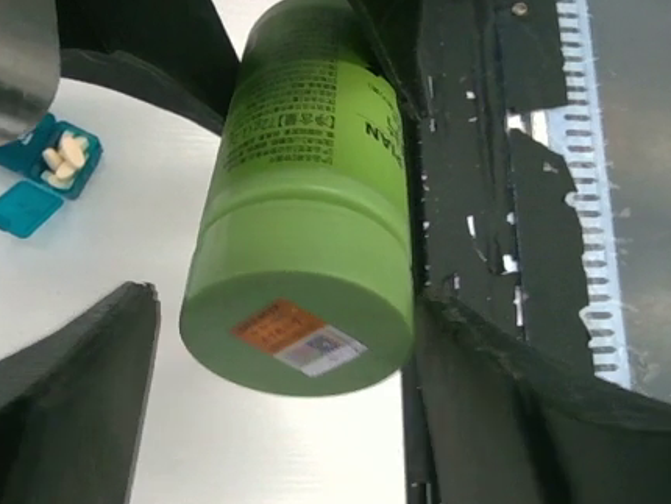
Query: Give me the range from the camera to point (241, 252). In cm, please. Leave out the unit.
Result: 11.6
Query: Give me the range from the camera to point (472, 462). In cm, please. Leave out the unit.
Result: 10.6
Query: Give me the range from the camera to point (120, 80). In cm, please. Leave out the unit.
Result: 14.9
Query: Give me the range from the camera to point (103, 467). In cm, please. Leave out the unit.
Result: 10.7
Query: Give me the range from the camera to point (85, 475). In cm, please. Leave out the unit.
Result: 9.7
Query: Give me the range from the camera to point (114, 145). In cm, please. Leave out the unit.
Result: 36.6
